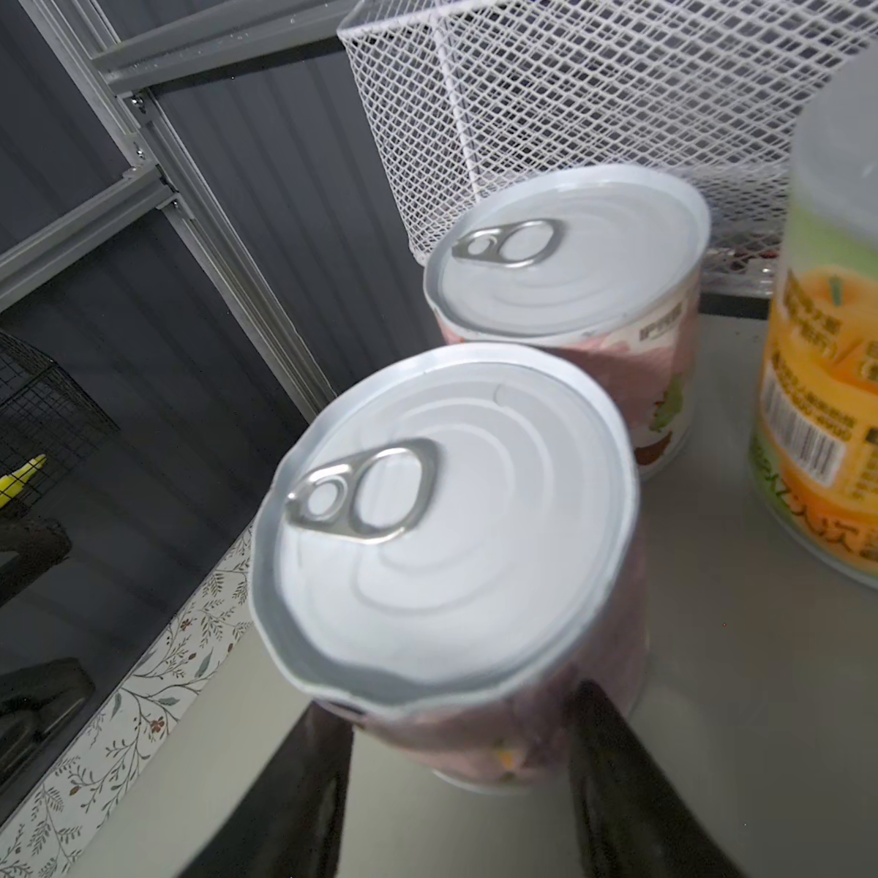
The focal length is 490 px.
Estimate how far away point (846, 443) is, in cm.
9.6
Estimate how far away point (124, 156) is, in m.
0.532
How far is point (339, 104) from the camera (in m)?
0.397
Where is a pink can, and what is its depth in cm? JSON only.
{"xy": [568, 266], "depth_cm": 12.7}
